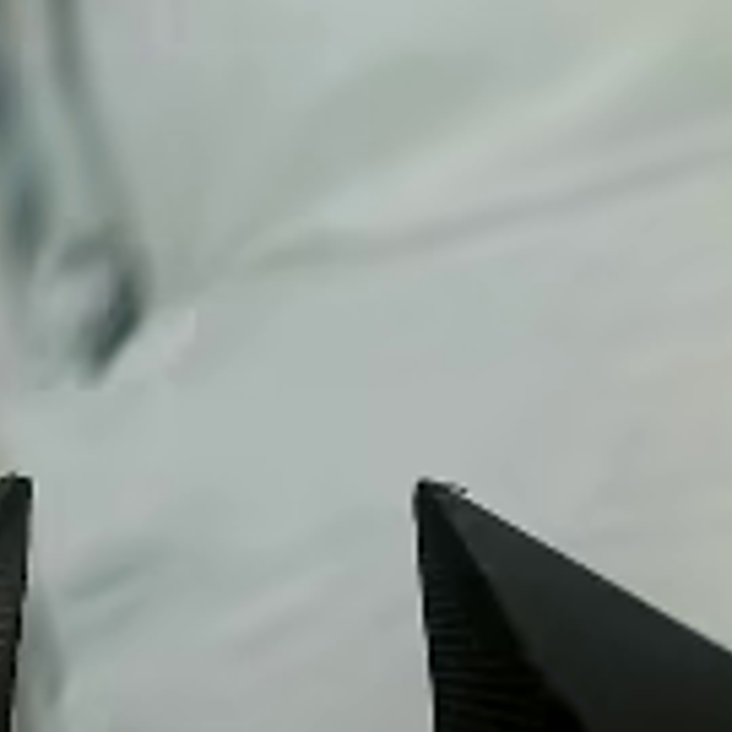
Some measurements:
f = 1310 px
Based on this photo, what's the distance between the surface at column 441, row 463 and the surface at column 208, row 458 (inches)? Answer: approximately 2.2 inches
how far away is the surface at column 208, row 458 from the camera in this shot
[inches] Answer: approximately 9.7 inches
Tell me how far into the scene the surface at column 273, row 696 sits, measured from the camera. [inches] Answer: approximately 11.9 inches
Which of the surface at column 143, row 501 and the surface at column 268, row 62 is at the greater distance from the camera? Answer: the surface at column 143, row 501
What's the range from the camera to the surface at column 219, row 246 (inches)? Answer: approximately 8.6 inches
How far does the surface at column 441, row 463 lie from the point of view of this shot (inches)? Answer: approximately 11.0 inches
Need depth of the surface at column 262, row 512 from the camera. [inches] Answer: approximately 10.4 inches
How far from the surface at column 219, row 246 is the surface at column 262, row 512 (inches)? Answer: approximately 2.6 inches
